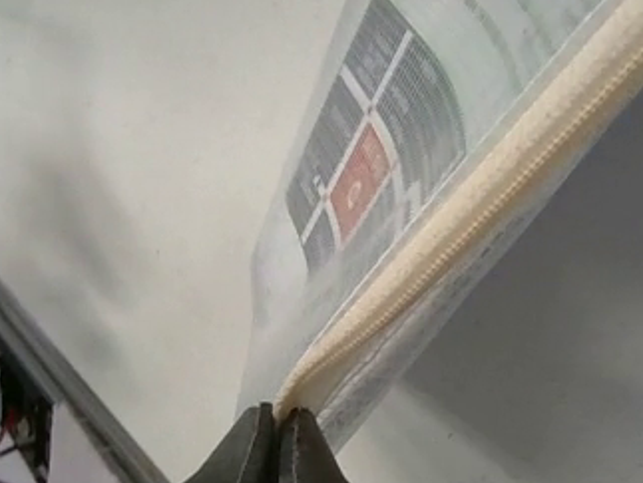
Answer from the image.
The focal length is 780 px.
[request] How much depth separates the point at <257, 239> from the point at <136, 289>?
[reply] about 0.117 meters
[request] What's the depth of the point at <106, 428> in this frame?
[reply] about 0.569 meters
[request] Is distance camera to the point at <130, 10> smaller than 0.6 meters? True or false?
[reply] true
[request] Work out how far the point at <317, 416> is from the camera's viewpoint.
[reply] about 0.143 meters
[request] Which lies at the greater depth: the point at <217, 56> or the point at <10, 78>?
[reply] the point at <10, 78>
